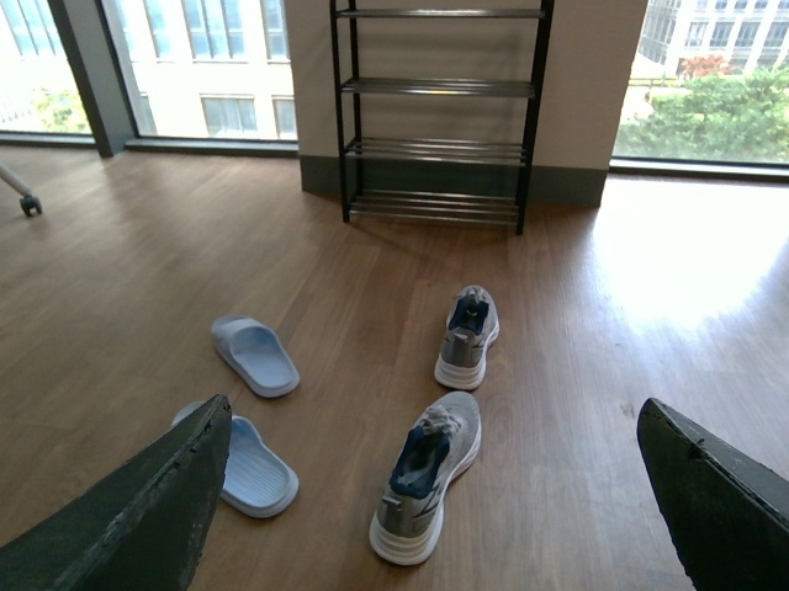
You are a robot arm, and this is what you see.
Moving the pale blue slide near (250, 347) so it sits at the sneaker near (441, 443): farther from the camera, or closer to the camera? Answer: closer
Pretend the robot grabs the pale blue slide and brings it to the sneaker. Does the gripper carry it left or right in the frame? Answer: right
In the photo, compared with the sneaker, is the pale blue slide down or up? Answer: up
Would the pale blue slide turn out too wide for fingers spreading to 4cm? Answer yes or no. Answer: Yes
